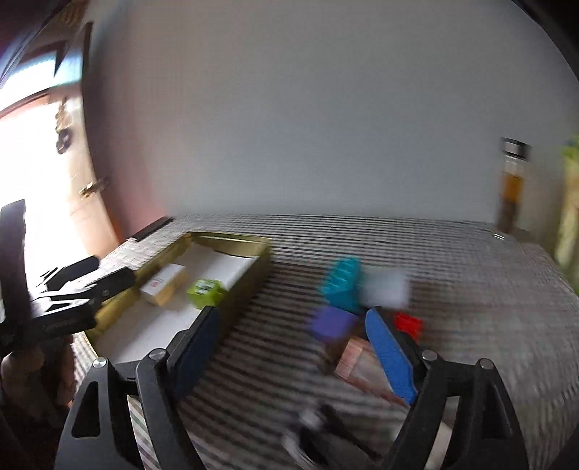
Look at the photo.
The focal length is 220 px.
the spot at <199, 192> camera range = 24.6 inches
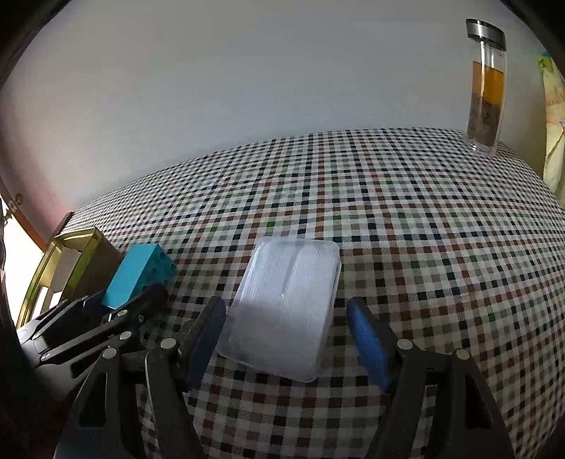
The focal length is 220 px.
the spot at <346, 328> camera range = 4.5 inches
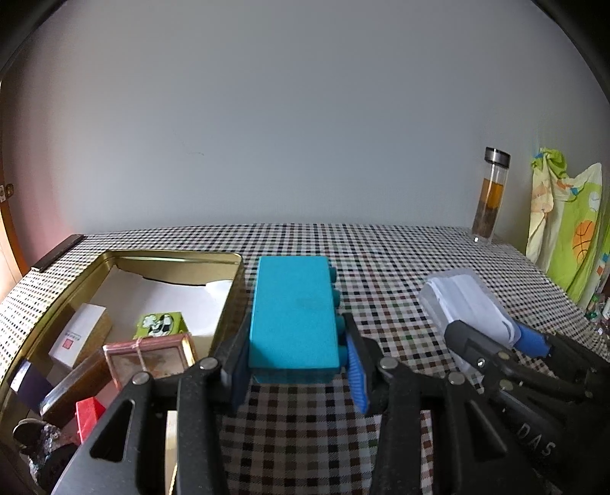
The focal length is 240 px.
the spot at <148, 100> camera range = 11.6 inches
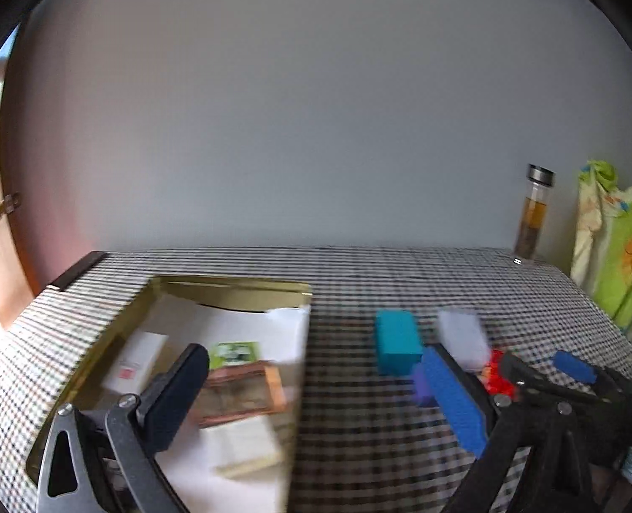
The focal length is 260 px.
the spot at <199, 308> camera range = 11.1 inches
